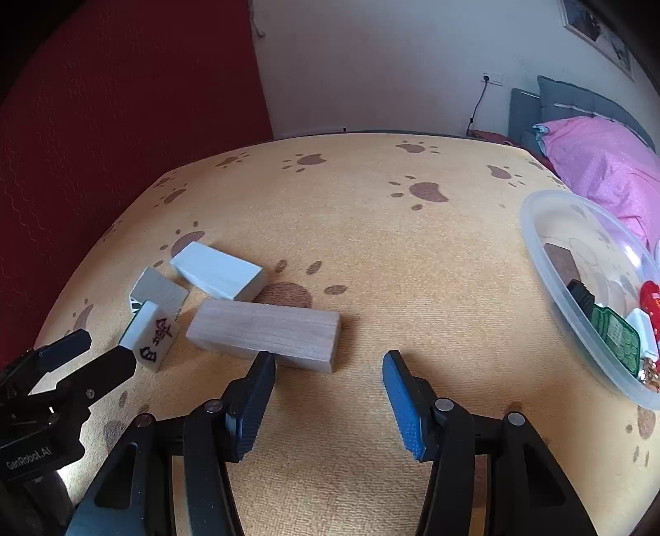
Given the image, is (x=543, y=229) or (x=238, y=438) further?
(x=543, y=229)

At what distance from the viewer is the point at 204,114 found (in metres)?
0.61

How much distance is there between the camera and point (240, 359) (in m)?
0.14

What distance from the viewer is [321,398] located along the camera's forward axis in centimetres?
11.6

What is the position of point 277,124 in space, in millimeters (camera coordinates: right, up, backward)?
(-327, 1018, -1293)

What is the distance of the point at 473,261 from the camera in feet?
0.53

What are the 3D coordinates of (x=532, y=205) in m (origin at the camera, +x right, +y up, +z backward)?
(0.161, 0.068, -0.148)

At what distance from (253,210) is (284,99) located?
1.41 metres

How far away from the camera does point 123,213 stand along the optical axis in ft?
1.12

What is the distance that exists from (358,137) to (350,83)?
118.4 cm

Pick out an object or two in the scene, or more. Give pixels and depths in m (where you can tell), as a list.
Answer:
- long white block [219,270]: 0.162 m
- plain wooden block [266,333]: 0.127 m
- clear plastic tub [549,215]
- white-and-green mahjong tile [154,335]: 0.128 m
- pink blanket [606,161]

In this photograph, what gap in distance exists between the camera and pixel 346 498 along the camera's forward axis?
0.273ft

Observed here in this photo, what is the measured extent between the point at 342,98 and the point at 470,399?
156.7cm

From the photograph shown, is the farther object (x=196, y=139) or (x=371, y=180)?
(x=196, y=139)

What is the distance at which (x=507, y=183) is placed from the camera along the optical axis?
0.24 m

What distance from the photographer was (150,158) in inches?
16.40

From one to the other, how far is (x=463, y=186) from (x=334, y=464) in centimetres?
27.2
